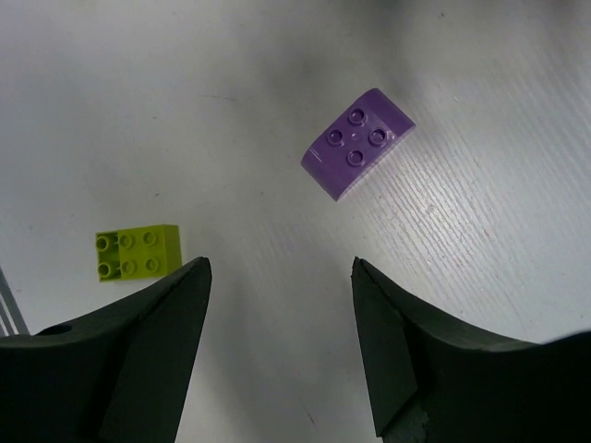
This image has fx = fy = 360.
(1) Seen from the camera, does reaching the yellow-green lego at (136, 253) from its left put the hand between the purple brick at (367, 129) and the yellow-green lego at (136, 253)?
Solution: No
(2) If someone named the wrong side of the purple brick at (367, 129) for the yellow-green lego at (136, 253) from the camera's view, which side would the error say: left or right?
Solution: Right
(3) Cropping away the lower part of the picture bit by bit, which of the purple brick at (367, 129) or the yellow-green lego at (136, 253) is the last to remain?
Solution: The purple brick
